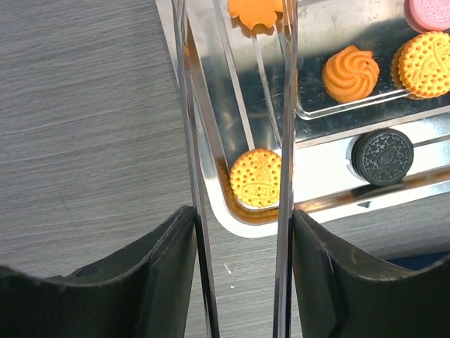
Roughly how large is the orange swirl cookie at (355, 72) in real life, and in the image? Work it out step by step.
Real span: about 4.1 cm
Edges: (324, 86), (376, 63)
Apparent span = sqrt((376 - 324)^2 + (86 - 63)^2) = 57 px
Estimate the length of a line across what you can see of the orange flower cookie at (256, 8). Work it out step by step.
Real span: about 4.0 cm
Edges: (228, 8), (282, 8)
Apparent span = 282 - 228 = 54 px
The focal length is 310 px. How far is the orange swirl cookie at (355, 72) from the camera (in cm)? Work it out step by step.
Distance = focal length * real span / apparent span = 310 * 4.1 / 57 = 22.3 cm
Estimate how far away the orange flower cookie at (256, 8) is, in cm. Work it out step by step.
Distance = focal length * real span / apparent span = 310 * 4.0 / 54 = 23.0 cm
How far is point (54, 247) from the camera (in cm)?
26.7
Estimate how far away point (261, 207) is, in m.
0.257
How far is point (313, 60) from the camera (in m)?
0.240
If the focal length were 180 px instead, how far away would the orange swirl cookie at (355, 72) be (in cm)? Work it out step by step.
Distance = focal length * real span / apparent span = 180 * 4.1 / 57 = 12.9 cm
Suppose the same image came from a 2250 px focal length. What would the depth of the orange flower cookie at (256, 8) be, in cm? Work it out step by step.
Distance = focal length * real span / apparent span = 2250 * 4.0 / 54 = 166.7 cm
